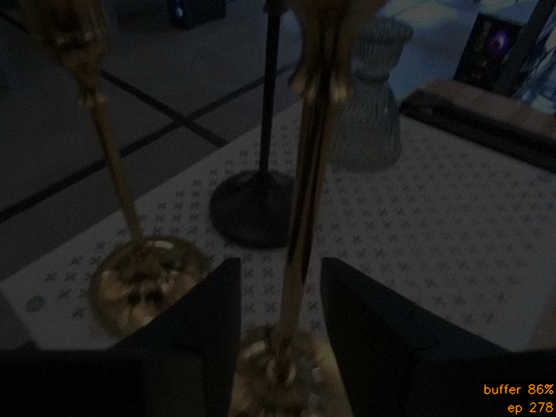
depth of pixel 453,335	6.5 cm
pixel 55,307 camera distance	20.2 cm
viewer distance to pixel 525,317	20.8 cm
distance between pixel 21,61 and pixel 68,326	310.4 cm
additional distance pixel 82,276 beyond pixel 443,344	15.7 cm
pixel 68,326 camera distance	19.5 cm
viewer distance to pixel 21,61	252.9 cm
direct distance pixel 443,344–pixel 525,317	18.5 cm
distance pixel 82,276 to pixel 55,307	2.4 cm
